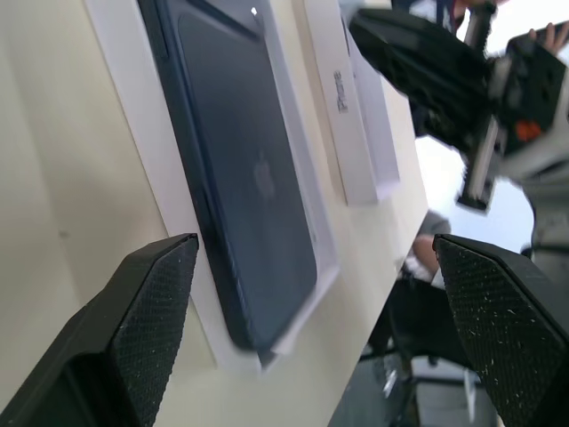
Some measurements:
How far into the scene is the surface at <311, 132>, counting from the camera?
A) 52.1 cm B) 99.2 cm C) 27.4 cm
C
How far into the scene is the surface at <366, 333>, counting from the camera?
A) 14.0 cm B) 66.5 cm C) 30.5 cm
C
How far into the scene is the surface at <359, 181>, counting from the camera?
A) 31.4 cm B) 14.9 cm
A
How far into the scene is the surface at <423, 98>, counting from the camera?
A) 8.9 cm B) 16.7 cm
B
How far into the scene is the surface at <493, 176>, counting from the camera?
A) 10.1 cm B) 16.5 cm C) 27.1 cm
B
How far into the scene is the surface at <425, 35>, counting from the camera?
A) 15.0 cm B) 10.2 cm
A
